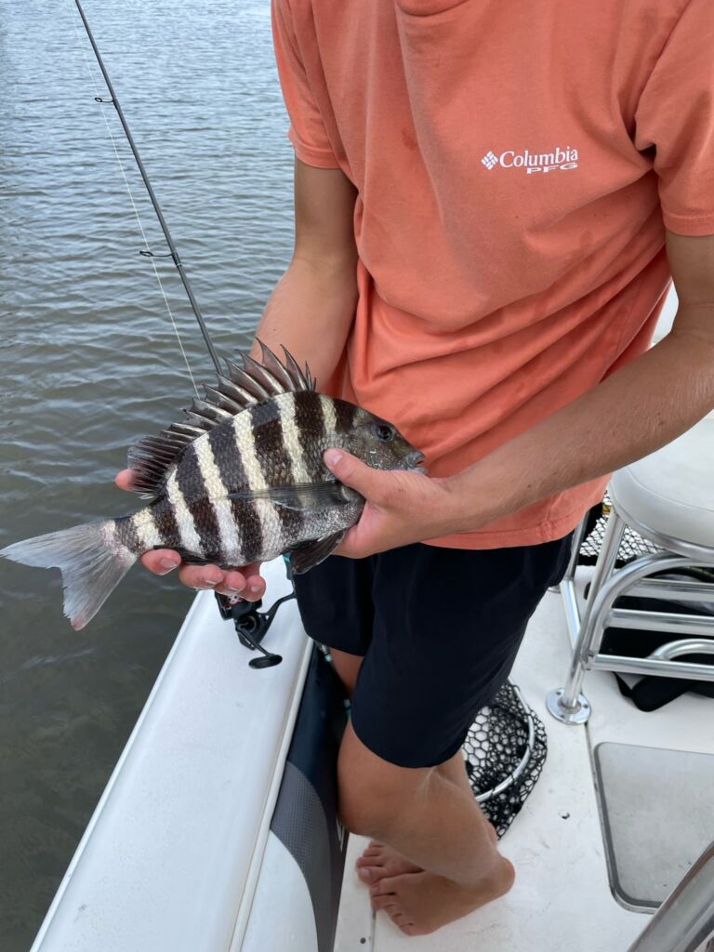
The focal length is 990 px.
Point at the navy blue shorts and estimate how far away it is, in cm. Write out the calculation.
Location: (427, 636)
Opposite edges: (352, 697), (569, 535)
Span in pixels = sqrt((569 - 352)^2 + (697 - 535)^2) = 271 px
True span ≈ 38.9 cm
Depth = focal length * true span / span in pixels = 990 * 38.9 / 271 = 142.1 cm
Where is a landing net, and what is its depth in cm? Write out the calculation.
Location: (505, 755)
Opposite edges: (499, 839), (510, 682)
Span in pixels = sqrt((510 - 499)^2 + (839 - 682)^2) = 157 px
True span ≈ 29.8 cm
Depth = focal length * true span / span in pixels = 990 * 29.8 / 157 = 187.9 cm
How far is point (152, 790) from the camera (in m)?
1.544
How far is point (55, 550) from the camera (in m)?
1.291
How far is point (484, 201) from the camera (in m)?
1.172
